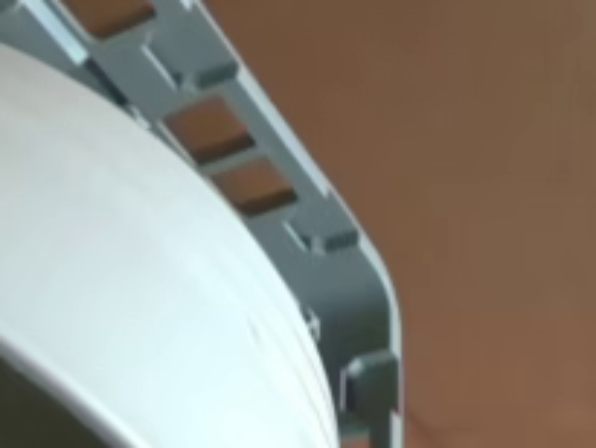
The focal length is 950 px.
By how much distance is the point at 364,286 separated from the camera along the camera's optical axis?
39.0 centimetres

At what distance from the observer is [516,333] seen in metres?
0.58

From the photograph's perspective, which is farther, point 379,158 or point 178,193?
point 379,158

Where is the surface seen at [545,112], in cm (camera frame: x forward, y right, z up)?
(44.9, 11.8, 5.3)

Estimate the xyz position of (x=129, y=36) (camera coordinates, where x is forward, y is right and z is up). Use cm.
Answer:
(31.0, -5.4, 6.0)

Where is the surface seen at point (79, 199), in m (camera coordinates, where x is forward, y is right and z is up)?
(0.085, -0.019, 0.002)

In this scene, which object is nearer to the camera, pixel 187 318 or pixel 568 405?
pixel 187 318

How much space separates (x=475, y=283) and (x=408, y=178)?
0.10m

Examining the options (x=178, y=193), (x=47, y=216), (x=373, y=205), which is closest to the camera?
(x=47, y=216)

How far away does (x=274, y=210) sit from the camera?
0.37 meters

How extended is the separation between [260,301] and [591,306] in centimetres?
49.3

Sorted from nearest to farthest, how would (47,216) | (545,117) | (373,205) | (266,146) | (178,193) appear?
(47,216), (178,193), (266,146), (545,117), (373,205)

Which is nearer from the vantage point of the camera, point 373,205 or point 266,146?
point 266,146

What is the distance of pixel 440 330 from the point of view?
1.923 ft

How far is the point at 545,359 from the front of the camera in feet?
1.97

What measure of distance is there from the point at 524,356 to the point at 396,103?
0.23 meters

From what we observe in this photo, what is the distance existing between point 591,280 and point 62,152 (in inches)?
19.29

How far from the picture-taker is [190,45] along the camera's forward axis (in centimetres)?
31.6

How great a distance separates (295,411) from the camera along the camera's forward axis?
93mm

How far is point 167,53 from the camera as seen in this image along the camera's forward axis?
31.8cm

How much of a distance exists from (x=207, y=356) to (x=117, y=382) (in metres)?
0.01

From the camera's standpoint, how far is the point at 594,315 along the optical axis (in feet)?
1.84
